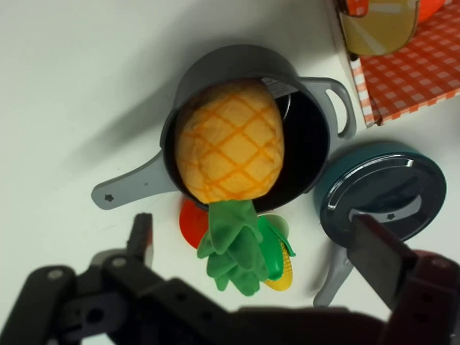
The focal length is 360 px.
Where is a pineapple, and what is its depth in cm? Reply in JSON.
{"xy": [229, 150], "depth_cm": 23.4}
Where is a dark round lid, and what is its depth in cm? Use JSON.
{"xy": [390, 187], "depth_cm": 33.2}
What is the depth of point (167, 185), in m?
0.283
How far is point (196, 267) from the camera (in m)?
0.424
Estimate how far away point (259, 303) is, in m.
0.451
